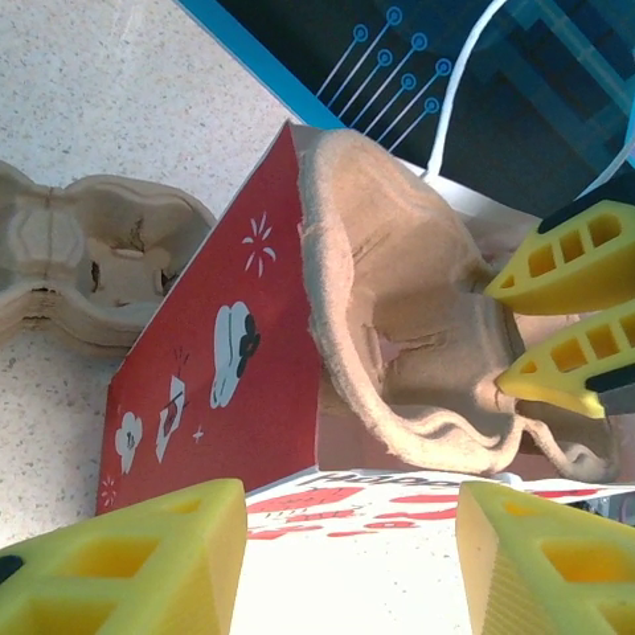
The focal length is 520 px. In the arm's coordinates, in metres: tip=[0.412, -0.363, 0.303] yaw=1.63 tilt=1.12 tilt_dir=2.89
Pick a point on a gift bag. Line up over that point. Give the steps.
Gift bag: pixel (225, 390)
Where the gripper would land: (90, 591)
Error right in the image: about -0.001 m
Error up in the image: about 0.051 m
Image right, in the arm's axes = (cos(yaw), sin(yaw)) = (cos(1.63), sin(1.63)) = (-0.059, 0.998)
Image up, in the arm's axes = (-sin(yaw), cos(yaw)) = (-0.998, -0.059)
Move = error right * image right + error up * image up = -0.001 * (-0.059, 0.998) + 0.051 * (-0.998, -0.059) = (-0.051, -0.004) m
Goal = tip + move = (0.412, -0.363) + (-0.051, -0.004) = (0.361, -0.367) m
Length of the move = sqrt((-0.051)^2 + (-0.004)^2) = 0.051 m
Already lined up (within 0.02 m)? 0.051 >= 0.02, so no
